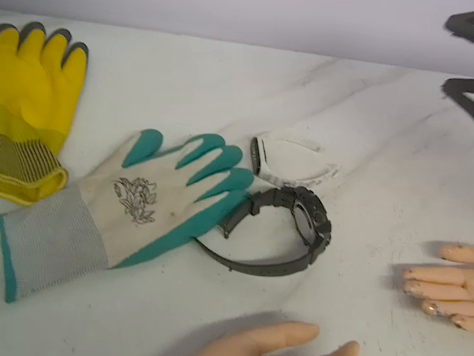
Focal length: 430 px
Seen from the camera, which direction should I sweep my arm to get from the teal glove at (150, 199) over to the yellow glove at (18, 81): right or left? left
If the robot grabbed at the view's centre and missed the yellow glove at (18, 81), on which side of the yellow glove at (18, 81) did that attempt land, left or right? right
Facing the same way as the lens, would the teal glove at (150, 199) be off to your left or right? left
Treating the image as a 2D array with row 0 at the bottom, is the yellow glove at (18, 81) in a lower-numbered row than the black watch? no
